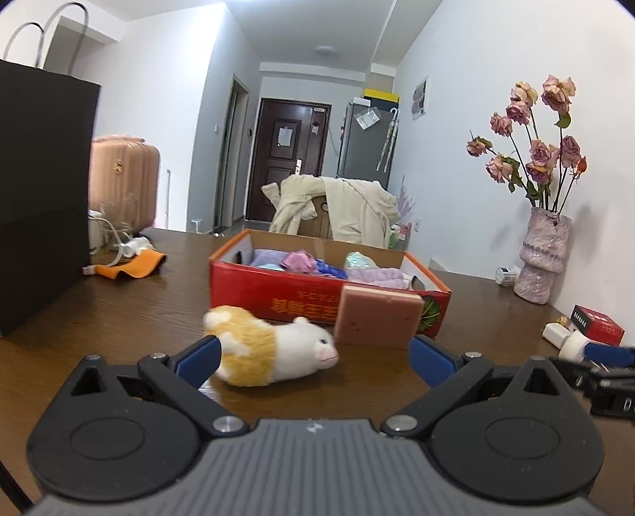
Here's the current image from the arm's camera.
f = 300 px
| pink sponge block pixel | (377, 316) |
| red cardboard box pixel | (278, 296) |
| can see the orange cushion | 0 |
